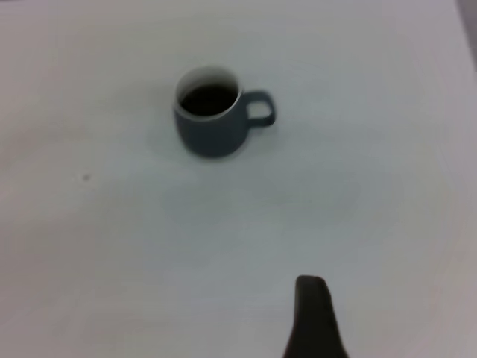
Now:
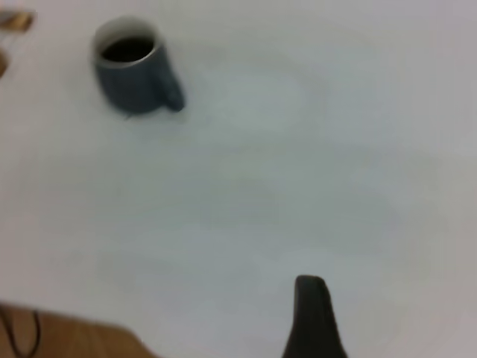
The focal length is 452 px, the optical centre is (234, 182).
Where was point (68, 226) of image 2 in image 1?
[43, 294]
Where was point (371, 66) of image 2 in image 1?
[310, 76]
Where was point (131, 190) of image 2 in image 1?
[99, 245]
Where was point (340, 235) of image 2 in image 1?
[308, 250]
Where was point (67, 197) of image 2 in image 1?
[36, 264]
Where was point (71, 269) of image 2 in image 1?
[54, 337]
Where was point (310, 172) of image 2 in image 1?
[269, 193]
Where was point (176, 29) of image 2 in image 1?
[114, 72]
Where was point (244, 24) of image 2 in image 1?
[180, 55]
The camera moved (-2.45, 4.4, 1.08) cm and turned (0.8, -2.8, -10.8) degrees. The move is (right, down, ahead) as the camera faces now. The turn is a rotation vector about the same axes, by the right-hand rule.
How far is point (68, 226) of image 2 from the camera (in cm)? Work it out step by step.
Same point in image 1: (43, 294)
Lens distortion: small
Without the rotation = (43, 294) rotated by (-0.8, 2.8, 10.8) degrees = (50, 263)
Shift in y = 263 - 226 = 37 px
Pixels from centre = 263 - 182 = 81 px
Depth = (focal length · move down - pixels from centre · move ahead) / shift = (452 · 4.4 - 81 · 1.08) / 37 = (1988.8 - 87.48) / 37 = 1901.32 / 37 = 51.4 cm
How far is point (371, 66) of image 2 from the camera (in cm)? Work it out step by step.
Same point in image 1: (310, 76)
Lens distortion: small
Without the rotation = (310, 76) rotated by (-0.8, 2.8, 10.8) degrees = (351, 100)
Shift in y = 100 - 66 = 34 px
Pixels from centre = 100 - 182 = -82 px
Depth = (focal length · move down - pixels from centre · move ahead) / shift = (452 · 4.4 - (-82) · 1.08) / 34 = (1988.8 - (-88.56)) / 34 = 2077.36 / 34 = 61.1 cm
